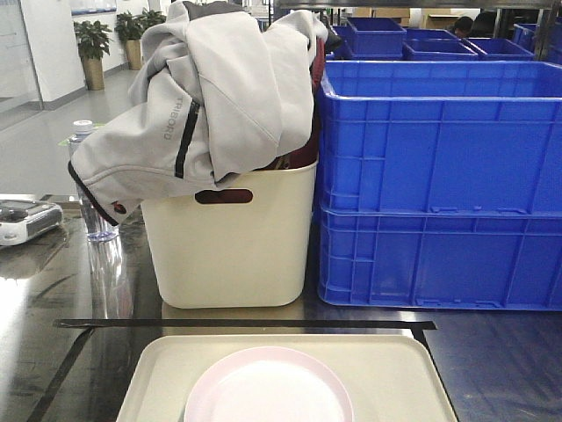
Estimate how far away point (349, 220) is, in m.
0.609
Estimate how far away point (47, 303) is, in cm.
68.5
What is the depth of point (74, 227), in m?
0.918
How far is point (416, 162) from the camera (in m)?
0.572
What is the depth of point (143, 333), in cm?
62.6
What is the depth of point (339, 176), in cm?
58.7
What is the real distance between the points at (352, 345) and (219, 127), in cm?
35.0
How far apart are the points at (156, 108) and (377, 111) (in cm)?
26.9
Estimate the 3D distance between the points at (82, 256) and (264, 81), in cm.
54.1
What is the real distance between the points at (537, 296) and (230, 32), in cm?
58.1
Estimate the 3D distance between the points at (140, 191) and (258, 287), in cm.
23.8
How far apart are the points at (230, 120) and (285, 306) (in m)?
0.330
